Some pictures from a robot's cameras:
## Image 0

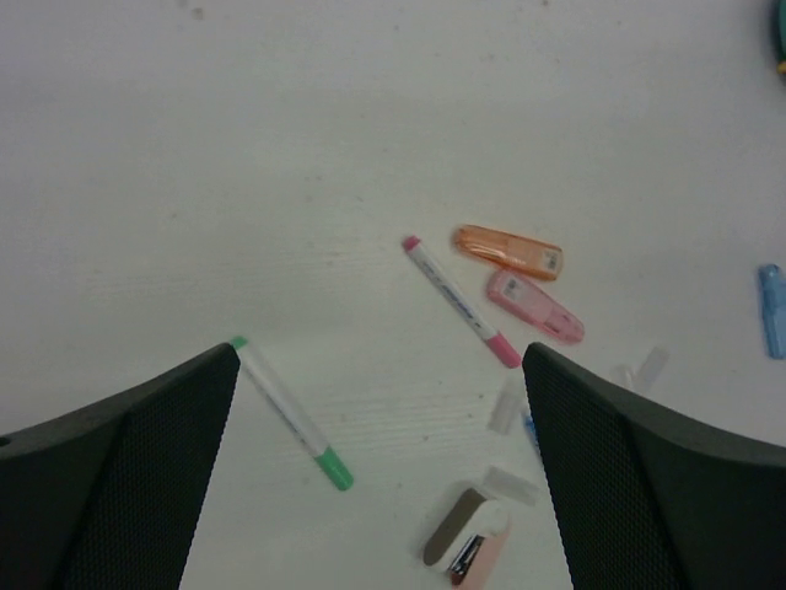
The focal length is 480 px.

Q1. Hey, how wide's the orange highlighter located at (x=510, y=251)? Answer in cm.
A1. 2.6 centimetres.

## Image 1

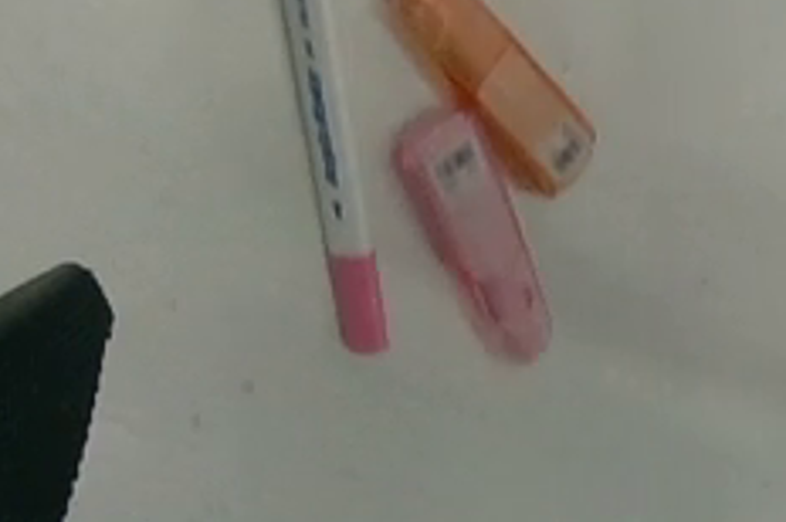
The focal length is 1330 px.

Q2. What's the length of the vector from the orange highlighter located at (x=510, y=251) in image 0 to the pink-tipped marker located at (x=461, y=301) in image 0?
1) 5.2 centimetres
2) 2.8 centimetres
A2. 1

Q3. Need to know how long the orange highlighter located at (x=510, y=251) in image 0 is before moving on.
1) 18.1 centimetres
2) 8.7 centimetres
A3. 2

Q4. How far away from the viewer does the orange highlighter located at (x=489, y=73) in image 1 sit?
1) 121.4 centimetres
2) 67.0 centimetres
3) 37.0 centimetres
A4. 3

